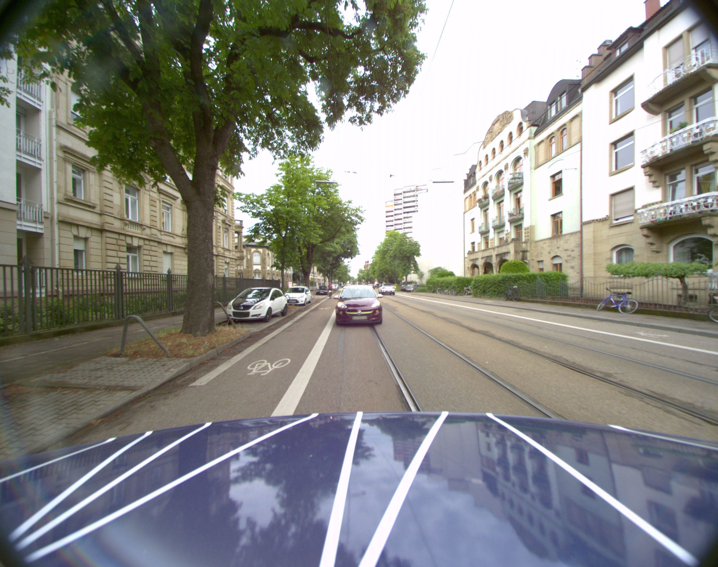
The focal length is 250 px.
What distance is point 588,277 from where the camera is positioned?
18.7 m

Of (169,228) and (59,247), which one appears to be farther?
(169,228)

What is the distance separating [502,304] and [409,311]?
303 inches

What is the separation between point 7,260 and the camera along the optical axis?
1042 centimetres

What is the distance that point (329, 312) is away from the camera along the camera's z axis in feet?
47.8

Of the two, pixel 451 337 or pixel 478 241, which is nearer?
pixel 451 337

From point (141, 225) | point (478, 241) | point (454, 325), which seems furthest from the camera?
point (478, 241)

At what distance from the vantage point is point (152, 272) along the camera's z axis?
17819 millimetres

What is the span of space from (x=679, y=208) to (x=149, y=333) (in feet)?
77.7

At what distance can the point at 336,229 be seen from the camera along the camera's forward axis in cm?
2234

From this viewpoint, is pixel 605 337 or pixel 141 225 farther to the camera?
pixel 141 225

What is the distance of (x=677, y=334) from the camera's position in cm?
753

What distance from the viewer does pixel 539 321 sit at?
10.5m

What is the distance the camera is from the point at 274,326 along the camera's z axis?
1063cm

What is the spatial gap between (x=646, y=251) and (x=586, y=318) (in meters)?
9.48

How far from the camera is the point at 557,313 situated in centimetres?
1234

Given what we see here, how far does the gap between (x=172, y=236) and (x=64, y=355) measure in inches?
682

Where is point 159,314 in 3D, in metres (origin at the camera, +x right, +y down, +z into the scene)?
(-8.75, 1.24, 10.96)

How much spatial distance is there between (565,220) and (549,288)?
21.4ft

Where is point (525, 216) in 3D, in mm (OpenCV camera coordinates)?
(16186, -6873, 24694)

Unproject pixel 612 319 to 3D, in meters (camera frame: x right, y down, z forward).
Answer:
(10.18, 1.33, 10.18)

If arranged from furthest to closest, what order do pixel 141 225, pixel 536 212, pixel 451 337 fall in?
1. pixel 536 212
2. pixel 141 225
3. pixel 451 337

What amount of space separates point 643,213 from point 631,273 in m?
5.61
